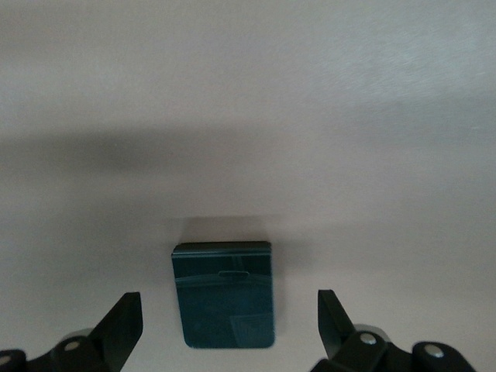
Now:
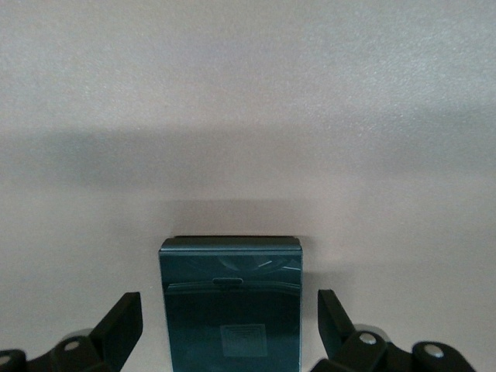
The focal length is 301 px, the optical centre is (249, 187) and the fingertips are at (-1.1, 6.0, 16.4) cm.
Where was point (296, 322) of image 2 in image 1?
[270, 302]
